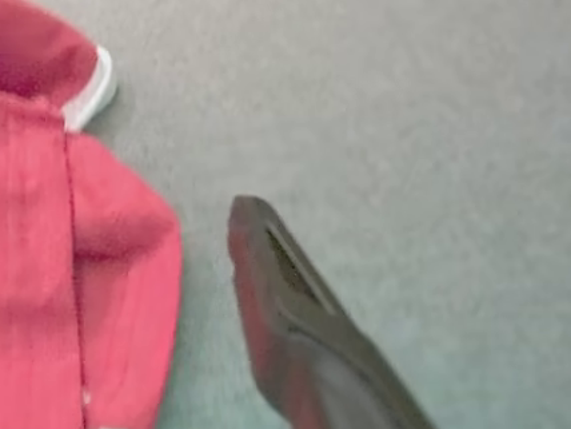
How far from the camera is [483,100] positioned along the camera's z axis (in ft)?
0.84

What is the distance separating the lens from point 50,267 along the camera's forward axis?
16.8cm

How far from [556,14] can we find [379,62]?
8.0 cm

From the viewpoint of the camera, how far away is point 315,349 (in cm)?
8.8

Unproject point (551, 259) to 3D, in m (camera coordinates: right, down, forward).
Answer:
(0.069, 0.012, 0.207)

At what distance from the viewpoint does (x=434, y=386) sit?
176mm

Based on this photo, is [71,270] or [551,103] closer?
[71,270]

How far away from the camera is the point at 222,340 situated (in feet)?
0.59

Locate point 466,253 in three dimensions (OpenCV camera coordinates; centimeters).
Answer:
(4.8, 1.0, 20.6)

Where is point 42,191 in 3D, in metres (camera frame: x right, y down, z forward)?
(-0.068, -0.006, 0.178)

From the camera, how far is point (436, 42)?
282 millimetres

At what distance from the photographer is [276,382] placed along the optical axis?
0.09 m

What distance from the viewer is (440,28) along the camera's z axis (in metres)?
0.29

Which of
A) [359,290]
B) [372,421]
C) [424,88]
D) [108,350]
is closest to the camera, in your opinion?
[372,421]

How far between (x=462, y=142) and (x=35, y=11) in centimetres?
14.9

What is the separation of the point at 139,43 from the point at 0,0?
86mm

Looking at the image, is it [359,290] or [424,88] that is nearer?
[359,290]

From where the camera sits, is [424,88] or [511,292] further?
[424,88]

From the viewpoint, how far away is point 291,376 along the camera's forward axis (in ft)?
0.29

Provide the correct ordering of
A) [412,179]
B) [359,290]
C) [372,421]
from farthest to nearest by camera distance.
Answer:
[412,179] → [359,290] → [372,421]

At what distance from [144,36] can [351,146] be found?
0.365ft

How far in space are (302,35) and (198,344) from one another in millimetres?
156

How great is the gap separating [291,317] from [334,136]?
15.3 centimetres
